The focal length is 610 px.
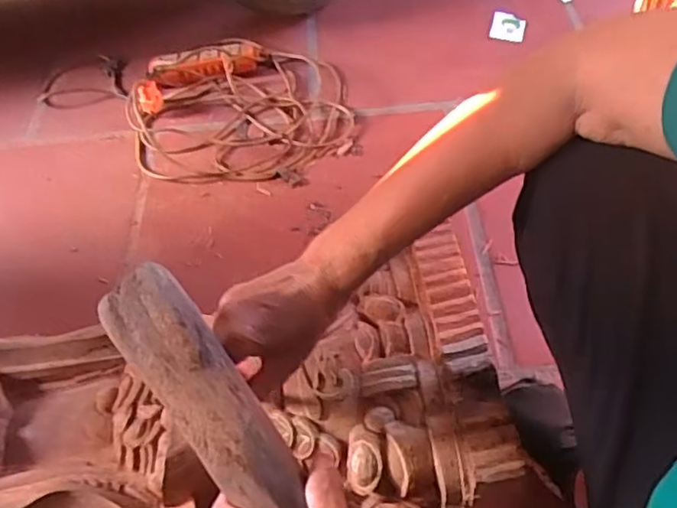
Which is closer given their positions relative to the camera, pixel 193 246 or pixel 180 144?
pixel 193 246

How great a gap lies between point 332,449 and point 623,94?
0.35m

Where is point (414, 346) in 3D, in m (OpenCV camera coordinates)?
(0.068, 0.083, 0.544)

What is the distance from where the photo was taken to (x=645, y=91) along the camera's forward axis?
320 millimetres

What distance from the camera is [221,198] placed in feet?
3.09

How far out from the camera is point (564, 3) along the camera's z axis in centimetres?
121.8

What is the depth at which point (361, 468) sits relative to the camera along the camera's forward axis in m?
0.50

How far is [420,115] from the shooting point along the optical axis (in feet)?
3.41

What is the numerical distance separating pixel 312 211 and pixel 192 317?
545mm

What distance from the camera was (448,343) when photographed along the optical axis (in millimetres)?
531

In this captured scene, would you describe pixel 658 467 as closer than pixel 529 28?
Yes

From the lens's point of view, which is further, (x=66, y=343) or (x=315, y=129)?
(x=315, y=129)

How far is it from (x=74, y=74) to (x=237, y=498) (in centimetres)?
102.3

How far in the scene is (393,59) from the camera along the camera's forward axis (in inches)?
45.02

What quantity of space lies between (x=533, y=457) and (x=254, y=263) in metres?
0.45

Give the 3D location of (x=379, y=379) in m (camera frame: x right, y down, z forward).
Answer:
(0.035, 0.108, 0.526)

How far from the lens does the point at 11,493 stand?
53.6 cm

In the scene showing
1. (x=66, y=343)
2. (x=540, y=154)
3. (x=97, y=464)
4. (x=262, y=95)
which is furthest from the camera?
(x=262, y=95)

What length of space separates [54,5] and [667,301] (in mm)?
1373

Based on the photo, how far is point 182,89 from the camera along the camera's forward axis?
3.578 feet

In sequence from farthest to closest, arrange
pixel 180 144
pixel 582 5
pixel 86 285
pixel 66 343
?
pixel 582 5, pixel 180 144, pixel 86 285, pixel 66 343

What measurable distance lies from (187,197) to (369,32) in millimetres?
509

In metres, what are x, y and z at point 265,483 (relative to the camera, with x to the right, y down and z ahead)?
(-0.042, 0.132, 0.350)
